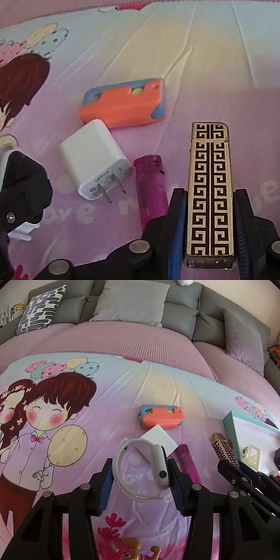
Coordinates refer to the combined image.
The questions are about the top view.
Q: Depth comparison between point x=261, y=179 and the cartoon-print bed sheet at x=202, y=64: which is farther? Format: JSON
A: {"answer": "cartoon-print bed sheet at x=202, y=64"}
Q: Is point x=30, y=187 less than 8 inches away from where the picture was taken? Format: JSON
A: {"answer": true}
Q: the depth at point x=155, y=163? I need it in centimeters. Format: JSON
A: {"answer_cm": 17.8}
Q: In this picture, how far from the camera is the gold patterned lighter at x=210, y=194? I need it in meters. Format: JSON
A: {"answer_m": 0.110}
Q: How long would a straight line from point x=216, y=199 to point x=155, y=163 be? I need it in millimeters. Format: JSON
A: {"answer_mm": 75}
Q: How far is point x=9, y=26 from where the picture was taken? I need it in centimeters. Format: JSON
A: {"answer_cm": 49.2}
